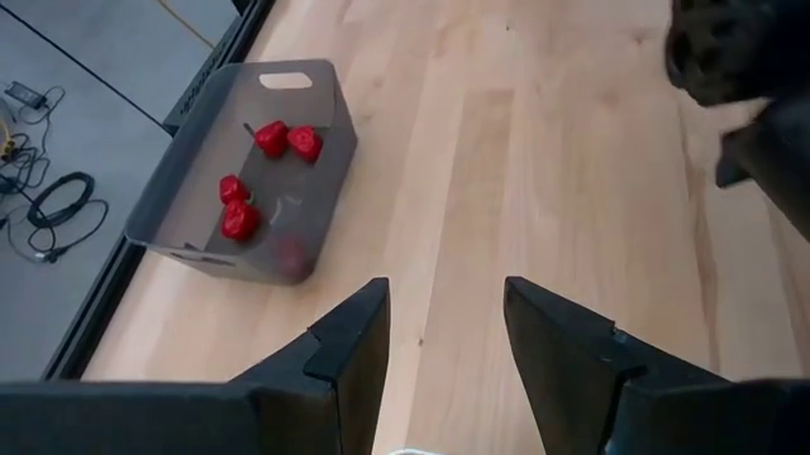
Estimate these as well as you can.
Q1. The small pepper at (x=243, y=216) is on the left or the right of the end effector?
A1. Should be left.

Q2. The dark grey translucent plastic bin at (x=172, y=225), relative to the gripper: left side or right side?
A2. For the dark grey translucent plastic bin at (x=172, y=225), it's left.

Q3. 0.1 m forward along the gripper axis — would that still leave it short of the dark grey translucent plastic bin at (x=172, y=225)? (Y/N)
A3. Y

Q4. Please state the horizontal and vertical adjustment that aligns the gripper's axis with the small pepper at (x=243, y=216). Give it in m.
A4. In the tool frame, pointing the fingers straight at the small pepper at (x=243, y=216) calls for a shift of 0.16 m left and 0.06 m down.

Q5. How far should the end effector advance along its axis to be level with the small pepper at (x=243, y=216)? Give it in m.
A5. Around 0.26 m to go.

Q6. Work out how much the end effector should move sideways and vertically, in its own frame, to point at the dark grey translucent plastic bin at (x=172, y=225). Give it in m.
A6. Aligning the claw with the dark grey translucent plastic bin at (x=172, y=225) in the end effector's frame takes 0.22 m left and 0.06 m down.

